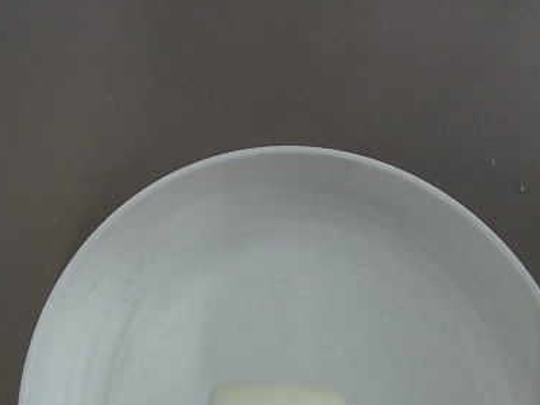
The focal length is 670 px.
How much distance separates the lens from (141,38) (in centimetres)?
30.5

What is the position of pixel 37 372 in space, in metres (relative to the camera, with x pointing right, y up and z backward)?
(-0.088, -0.064, -0.253)

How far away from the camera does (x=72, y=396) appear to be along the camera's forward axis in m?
0.260

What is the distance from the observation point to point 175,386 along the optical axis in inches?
10.49

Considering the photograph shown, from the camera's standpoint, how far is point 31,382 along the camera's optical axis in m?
0.252

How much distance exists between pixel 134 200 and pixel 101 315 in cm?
4.8

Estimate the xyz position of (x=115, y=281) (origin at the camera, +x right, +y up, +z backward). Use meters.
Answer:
(-0.061, -0.032, -0.266)

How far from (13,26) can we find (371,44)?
0.566ft

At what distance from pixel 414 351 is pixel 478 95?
4.11 inches

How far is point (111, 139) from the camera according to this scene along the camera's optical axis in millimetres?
298

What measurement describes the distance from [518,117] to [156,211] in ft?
0.483

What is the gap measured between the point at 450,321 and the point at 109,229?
0.131 m

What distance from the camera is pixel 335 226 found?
0.867 ft

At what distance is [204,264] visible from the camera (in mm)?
272

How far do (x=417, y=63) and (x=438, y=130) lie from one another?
0.030 m

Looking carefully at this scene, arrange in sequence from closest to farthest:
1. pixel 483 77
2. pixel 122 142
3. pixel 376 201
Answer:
pixel 376 201, pixel 483 77, pixel 122 142

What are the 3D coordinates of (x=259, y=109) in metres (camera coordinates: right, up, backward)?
(-0.004, 0.040, -0.289)

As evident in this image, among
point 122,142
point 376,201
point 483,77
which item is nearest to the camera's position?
point 376,201

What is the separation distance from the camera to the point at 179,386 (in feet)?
0.874

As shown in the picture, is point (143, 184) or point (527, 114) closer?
point (527, 114)

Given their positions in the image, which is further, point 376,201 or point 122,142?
point 122,142

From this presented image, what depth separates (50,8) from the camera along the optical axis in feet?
1.038
